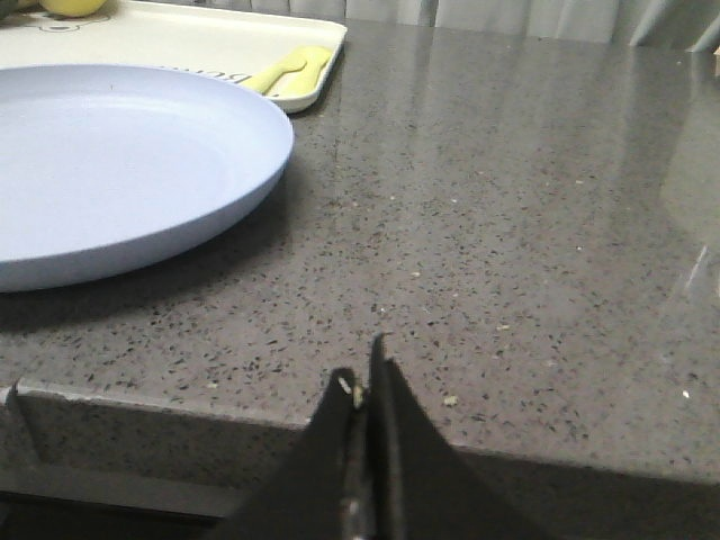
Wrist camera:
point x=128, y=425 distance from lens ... 18 centimetres
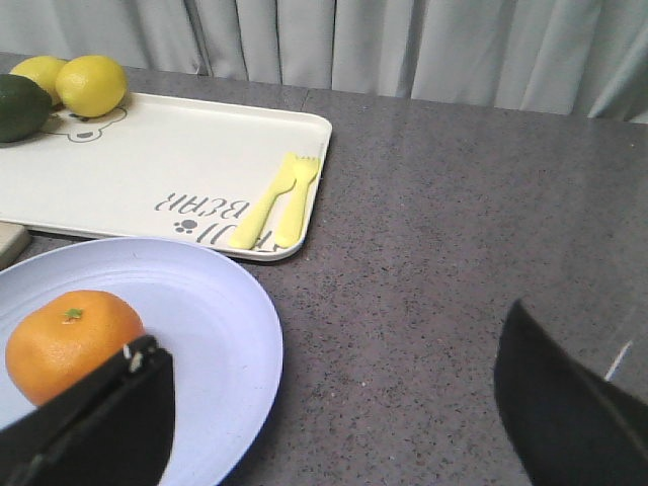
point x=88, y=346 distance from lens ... 27 centimetres
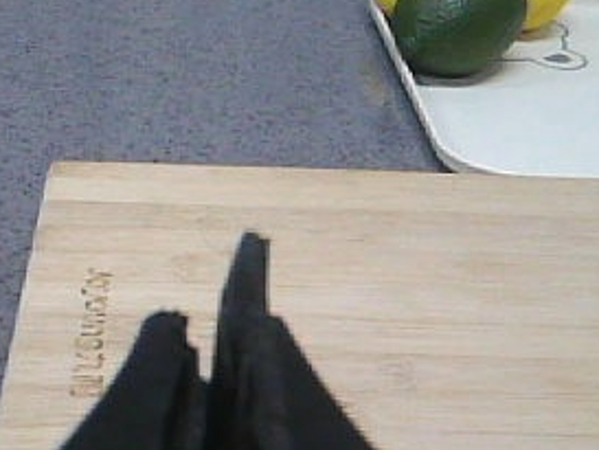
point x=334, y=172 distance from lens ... 48 centimetres
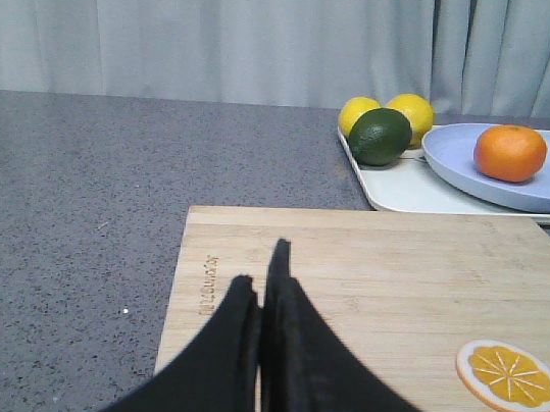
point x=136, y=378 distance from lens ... 31 centimetres
